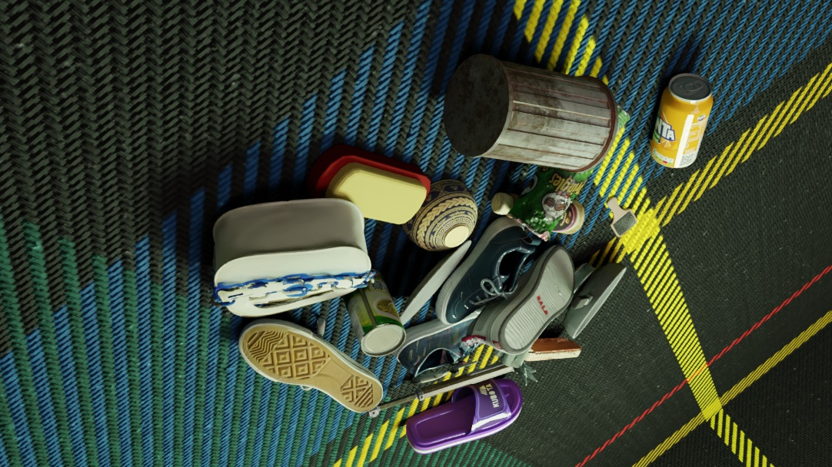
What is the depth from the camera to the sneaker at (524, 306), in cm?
124.1
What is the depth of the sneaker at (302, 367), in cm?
105.7
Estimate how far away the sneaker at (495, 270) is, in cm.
116.4
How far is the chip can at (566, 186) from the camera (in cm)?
103.8
